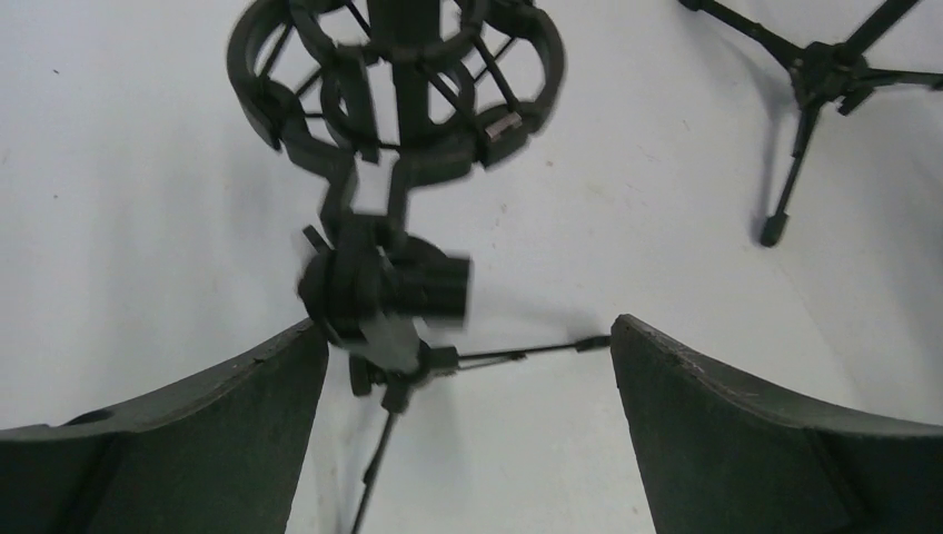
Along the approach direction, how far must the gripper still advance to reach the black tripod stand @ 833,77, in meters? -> Looks like 0.207 meters.
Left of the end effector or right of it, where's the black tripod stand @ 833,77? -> Right, I think.
